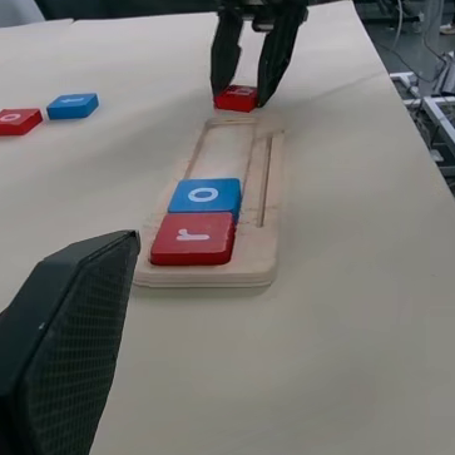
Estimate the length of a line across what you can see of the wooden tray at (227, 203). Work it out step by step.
Physical size ≈ 6.1 cm
Opposite edges: (160, 199), (280, 207)
Apparent size = sqrt((280 - 160)^2 + (207 - 199)^2) = 120 px
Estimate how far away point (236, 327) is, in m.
0.18
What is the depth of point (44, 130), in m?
0.36
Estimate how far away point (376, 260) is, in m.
0.21
